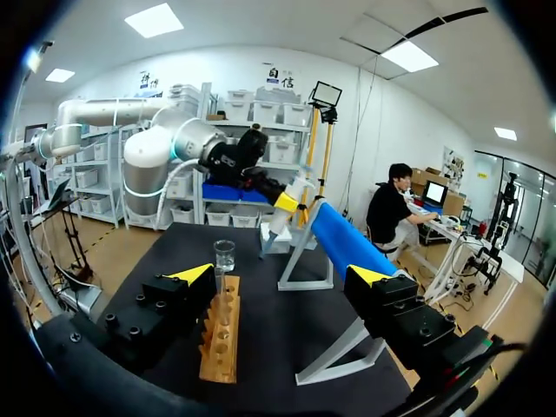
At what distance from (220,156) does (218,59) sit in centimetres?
255.6

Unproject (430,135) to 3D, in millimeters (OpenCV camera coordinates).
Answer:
(2979, -1341, 2582)

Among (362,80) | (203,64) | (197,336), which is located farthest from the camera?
(362,80)

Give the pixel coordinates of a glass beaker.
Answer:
[224, 254]

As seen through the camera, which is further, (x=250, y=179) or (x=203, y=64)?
(x=203, y=64)

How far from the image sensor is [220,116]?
66.15 inches

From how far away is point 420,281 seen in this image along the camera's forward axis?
1515 millimetres

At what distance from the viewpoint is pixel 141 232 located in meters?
1.89

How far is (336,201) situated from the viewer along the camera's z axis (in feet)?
8.82

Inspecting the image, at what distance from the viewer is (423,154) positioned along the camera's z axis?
2673 millimetres

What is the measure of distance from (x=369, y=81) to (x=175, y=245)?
318.3cm

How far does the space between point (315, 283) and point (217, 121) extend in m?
1.76

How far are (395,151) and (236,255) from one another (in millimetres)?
3075

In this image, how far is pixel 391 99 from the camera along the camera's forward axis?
2.32 meters

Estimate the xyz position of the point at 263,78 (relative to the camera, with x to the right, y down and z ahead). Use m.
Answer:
(-0.241, -1.664, 2.041)

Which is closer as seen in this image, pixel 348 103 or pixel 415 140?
pixel 348 103

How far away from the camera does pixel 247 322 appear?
0.35 meters

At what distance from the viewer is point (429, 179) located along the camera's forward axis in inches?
92.81
